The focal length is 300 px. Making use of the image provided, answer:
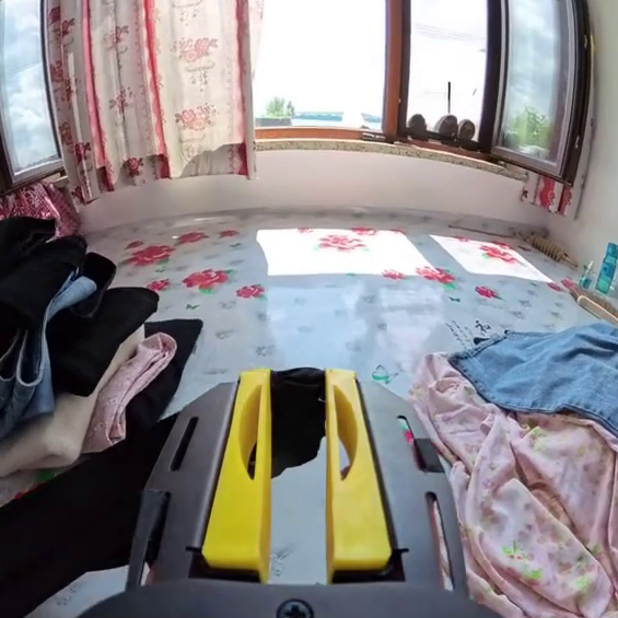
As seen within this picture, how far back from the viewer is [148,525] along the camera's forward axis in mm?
51

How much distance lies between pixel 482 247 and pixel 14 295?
1.637m

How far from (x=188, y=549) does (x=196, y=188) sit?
5.180ft

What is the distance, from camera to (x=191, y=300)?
32.96 inches

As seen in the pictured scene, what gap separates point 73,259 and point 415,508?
18.08 inches

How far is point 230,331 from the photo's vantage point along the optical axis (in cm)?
70.4

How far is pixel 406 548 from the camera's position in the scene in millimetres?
50

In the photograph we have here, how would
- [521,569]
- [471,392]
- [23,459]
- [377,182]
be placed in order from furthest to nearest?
[377,182]
[471,392]
[23,459]
[521,569]

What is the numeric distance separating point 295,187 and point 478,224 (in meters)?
1.045

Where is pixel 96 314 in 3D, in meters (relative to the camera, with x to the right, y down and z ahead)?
(-0.321, -0.006, 0.401)

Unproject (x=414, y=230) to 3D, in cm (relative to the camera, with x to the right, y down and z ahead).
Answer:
(50.8, -39.5, 145.5)

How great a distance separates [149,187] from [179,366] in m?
1.185

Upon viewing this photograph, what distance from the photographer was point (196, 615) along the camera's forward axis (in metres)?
0.031

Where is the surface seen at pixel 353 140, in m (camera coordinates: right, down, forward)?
(0.218, -0.807, 1.374)

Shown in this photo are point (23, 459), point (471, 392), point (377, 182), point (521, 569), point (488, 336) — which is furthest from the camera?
point (377, 182)

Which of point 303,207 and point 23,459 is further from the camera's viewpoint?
point 303,207

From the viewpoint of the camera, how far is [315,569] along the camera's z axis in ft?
0.918

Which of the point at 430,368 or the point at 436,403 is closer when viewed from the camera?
the point at 436,403

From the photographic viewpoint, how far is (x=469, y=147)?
1627 mm

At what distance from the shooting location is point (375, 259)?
3.590 feet

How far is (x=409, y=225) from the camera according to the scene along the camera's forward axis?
1.498 meters

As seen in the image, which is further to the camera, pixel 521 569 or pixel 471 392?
pixel 471 392

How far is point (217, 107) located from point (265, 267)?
81.2cm
